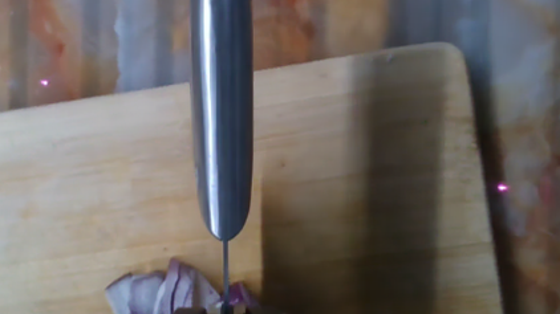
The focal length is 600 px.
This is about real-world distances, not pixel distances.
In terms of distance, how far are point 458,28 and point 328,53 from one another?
65mm

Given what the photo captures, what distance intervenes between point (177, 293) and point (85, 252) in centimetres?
5.3

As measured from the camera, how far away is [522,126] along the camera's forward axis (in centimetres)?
30.8

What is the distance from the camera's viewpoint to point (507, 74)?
30.8 cm

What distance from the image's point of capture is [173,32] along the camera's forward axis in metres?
0.312

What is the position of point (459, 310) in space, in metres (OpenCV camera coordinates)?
(0.086, 0.074, 0.296)

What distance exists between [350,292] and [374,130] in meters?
0.080

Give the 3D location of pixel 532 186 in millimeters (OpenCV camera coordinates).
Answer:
(125, 14, 309)

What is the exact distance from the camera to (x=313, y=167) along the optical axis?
29.4 cm

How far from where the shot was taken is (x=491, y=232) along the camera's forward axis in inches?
11.57

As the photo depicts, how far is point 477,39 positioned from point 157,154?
0.556ft

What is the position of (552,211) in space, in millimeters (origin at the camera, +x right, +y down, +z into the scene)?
(134, 27, 310)

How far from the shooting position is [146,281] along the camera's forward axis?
0.291 metres

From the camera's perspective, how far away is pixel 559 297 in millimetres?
311

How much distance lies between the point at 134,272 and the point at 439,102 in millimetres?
171

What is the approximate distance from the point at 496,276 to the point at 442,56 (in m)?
0.108

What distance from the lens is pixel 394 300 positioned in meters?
0.297

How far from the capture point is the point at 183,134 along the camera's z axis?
295mm
